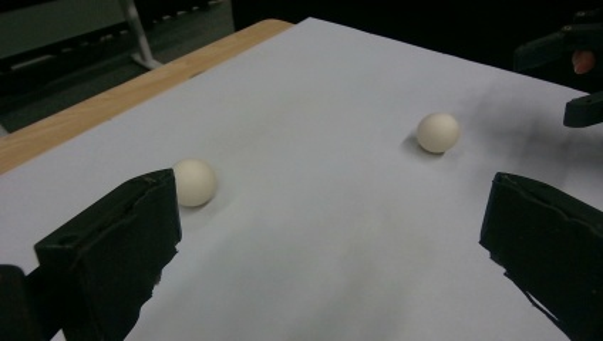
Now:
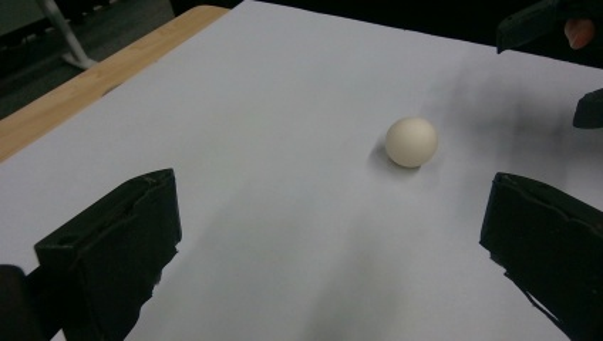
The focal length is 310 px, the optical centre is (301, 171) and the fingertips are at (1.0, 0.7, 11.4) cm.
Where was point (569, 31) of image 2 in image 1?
[575, 60]
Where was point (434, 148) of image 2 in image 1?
[456, 138]
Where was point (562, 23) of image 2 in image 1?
[570, 54]
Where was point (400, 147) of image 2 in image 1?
[429, 135]
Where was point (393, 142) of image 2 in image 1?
[423, 131]
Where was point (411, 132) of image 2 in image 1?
[439, 124]
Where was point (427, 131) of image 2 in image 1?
[452, 124]
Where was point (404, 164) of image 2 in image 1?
[431, 149]
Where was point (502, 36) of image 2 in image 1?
[518, 58]
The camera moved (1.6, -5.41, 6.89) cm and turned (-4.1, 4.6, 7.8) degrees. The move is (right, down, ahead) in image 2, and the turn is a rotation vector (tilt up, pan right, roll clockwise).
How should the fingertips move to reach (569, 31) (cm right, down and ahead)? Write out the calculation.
In image 1: (575, 60)
Lens distortion: small
Corrected for the turn = (575, 60) rotated by (4.1, -4.6, -7.8) degrees = (523, 8)
Parallax in x = 523 - 569 = -46 px
Pixels from centre = 523 - 301 = 222 px
Depth = (focal length * move right - pixels from centre * move ahead) / parallax = (310 * 1.6 - 222 * 6.89) / (-46) = (496 - 1529.58) / (-46) = -1033.58 / (-46) = 22.5 cm
Right of the camera: about 19.7 cm
Down from the camera: about -10.2 cm
From the fingertips = (right, down, depth) - fingertips = (19.7, -10.2, 22.5) - (1.0, 0.7, 11.4) = (18.7, -10.9, 11.1) cm
Between the fingers? no
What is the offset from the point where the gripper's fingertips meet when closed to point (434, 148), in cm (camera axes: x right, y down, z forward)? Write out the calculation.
In image 1: (456, 138)
Lens distortion: small
Corrected for the turn = (456, 138) rotated by (4.1, -4.6, -7.8) degrees = (421, 98)
Parallax in y = 98 - 148 = -50 px
Pixels from centre = 98 - 171 = -73 px
Depth = (focal length * move down - pixels from centre * move ahead) / parallax = (310 * (-5.41) - (-73) * 6.89) / (-50) = (-1677.1 - (-502.97)) / (-50) = -1174.13 / (-50) = 23.5 cm
Right of the camera = (x - centre x) * depth / focal length = (434 - 301) * 23.5 / 310 = 10.1 cm
Down from the camera = (y - centre y) * depth / focal length = (148 - 171) * 23.5 / 310 = -1.7 cm
From the fingertips = (right, down, depth) - fingertips = (10.1, -1.7, 23.5) - (1.0, 0.7, 11.4) = (9.1, -2.4, 12.1) cm
Between the fingers? no
